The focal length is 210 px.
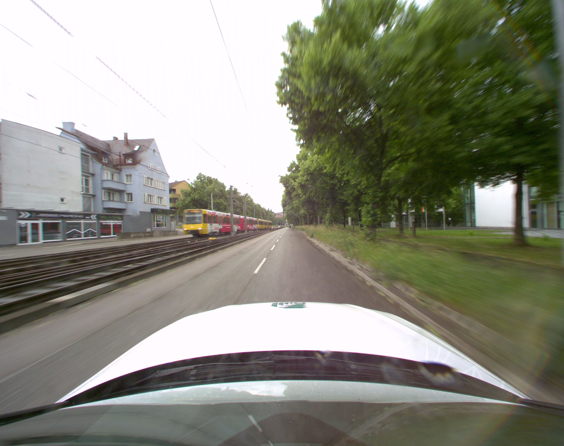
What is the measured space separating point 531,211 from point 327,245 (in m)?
37.1

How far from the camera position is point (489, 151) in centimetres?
759

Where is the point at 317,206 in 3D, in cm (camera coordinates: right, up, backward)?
(546, 268, -3659)

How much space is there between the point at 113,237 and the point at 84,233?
167 inches

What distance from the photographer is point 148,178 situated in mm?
37704

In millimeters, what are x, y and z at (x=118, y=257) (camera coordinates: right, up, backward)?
(-7899, -1670, -9949)

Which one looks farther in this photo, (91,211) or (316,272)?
(91,211)

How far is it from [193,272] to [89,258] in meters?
7.34

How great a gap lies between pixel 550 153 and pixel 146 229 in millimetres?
43845

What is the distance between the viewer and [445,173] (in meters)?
13.7

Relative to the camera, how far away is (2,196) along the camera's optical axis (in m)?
22.2

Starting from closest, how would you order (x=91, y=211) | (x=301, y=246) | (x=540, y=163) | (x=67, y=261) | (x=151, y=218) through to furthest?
(x=540, y=163), (x=67, y=261), (x=301, y=246), (x=91, y=211), (x=151, y=218)

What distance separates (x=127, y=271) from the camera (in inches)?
262

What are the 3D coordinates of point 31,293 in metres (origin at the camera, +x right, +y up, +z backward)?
(-6.09, -1.71, -5.06)

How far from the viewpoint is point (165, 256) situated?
1083cm

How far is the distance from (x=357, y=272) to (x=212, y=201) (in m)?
61.1

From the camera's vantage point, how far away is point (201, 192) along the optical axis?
66507 millimetres

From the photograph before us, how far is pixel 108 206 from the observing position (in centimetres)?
3162

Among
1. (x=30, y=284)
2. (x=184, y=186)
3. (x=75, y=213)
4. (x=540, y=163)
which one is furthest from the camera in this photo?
(x=184, y=186)

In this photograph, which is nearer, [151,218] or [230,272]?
[230,272]

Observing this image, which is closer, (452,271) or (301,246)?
(452,271)

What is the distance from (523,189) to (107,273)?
1702cm

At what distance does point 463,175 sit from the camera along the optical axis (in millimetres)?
12264
